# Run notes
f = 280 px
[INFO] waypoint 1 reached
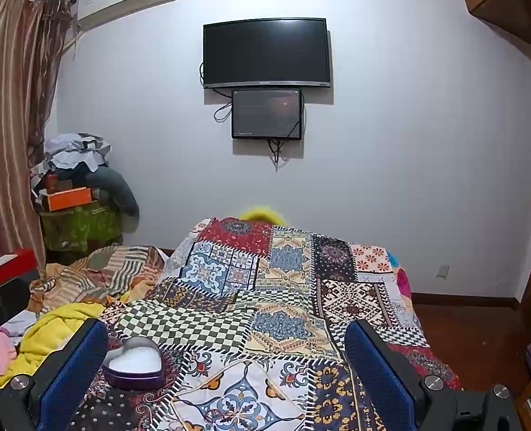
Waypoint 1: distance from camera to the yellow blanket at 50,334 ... 45.5 centimetres.
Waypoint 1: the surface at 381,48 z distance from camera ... 137.3 centimetres.
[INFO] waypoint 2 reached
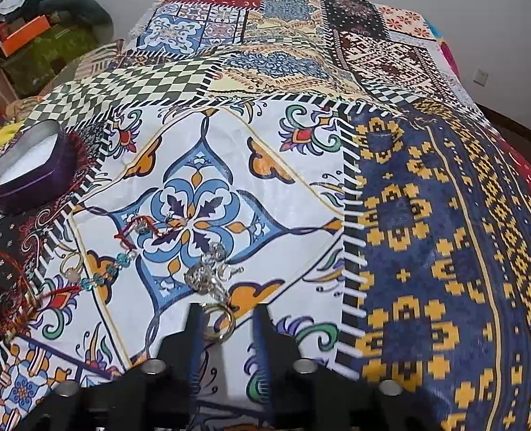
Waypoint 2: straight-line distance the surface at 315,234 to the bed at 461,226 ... 8.3 centimetres.
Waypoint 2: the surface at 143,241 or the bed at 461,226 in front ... The bed at 461,226.
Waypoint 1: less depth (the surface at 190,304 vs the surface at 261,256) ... The surface at 190,304.
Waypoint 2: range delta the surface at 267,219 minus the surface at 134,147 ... -2.9 centimetres.
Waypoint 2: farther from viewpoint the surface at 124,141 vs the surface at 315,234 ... The surface at 124,141.
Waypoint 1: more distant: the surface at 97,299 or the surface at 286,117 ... The surface at 286,117.
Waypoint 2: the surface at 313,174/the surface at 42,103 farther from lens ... The surface at 42,103.
